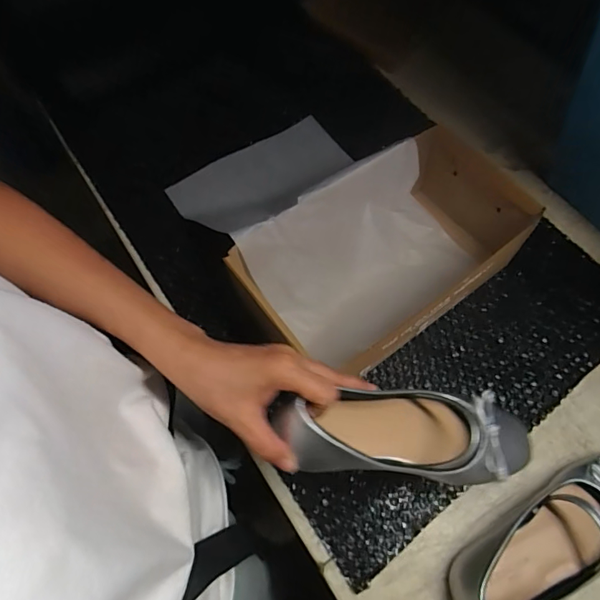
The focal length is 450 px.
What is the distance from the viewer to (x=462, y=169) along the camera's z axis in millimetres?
548

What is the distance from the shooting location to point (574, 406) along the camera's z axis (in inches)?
19.50

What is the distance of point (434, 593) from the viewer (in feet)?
1.389

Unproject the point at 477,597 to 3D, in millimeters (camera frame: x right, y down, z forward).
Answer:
(156, 260, 377)

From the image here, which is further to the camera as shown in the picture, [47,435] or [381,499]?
[381,499]

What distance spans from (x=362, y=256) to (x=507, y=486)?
1.013ft

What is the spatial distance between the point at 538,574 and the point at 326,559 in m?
0.202

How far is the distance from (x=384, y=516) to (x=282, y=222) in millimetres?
330

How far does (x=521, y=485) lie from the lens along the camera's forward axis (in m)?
0.459

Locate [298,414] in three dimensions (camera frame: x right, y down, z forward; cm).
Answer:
(-0.1, 8.3, 32.2)

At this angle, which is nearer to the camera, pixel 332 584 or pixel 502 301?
pixel 332 584

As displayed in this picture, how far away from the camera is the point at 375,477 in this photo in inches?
18.41

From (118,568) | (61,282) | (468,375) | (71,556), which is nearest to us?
(71,556)

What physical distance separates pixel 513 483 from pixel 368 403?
206mm

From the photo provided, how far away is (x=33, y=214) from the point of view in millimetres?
341

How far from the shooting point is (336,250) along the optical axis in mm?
554

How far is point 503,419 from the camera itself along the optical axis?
41.0 centimetres

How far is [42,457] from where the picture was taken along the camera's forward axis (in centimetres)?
21.5

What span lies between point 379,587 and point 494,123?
65.8 cm

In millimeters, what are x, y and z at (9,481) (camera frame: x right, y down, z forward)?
(-119, 74, 189)

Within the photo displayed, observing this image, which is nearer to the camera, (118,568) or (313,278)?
(118,568)

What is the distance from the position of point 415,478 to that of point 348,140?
19.46 inches

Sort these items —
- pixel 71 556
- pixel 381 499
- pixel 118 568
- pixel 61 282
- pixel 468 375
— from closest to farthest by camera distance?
1. pixel 71 556
2. pixel 118 568
3. pixel 61 282
4. pixel 381 499
5. pixel 468 375
